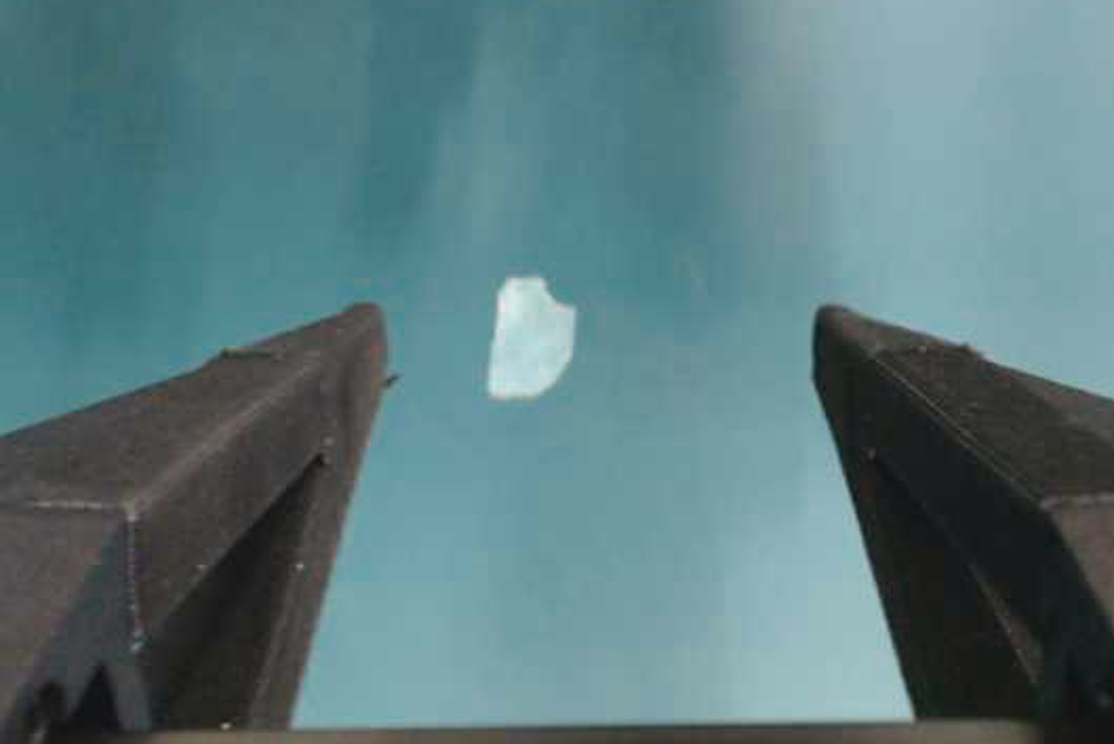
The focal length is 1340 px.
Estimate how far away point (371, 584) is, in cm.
18.3
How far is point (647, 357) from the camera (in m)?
0.189
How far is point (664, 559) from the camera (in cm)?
18.8
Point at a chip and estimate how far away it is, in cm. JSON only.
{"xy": [531, 338], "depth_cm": 18.9}
